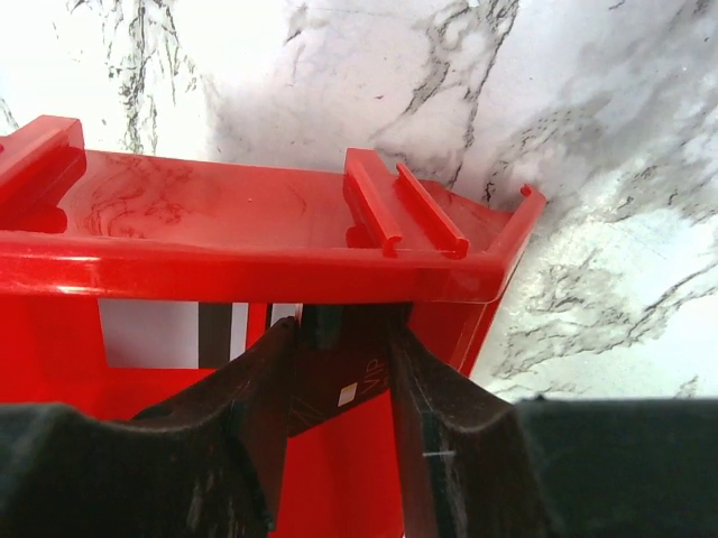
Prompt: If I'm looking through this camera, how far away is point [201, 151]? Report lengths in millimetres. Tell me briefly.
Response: 201 mm from the camera.

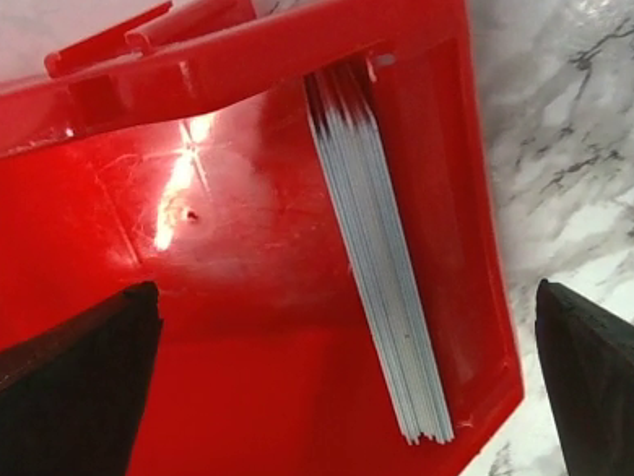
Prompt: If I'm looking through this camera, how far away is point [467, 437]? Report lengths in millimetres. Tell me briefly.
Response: 158 mm from the camera.

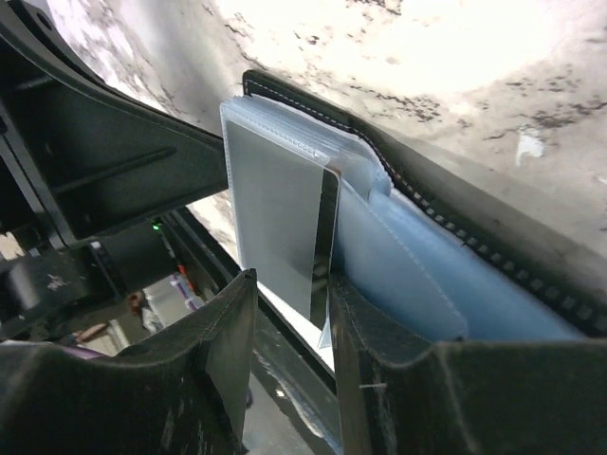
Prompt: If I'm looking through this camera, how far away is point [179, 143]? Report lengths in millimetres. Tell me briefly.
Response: 156 mm from the camera.

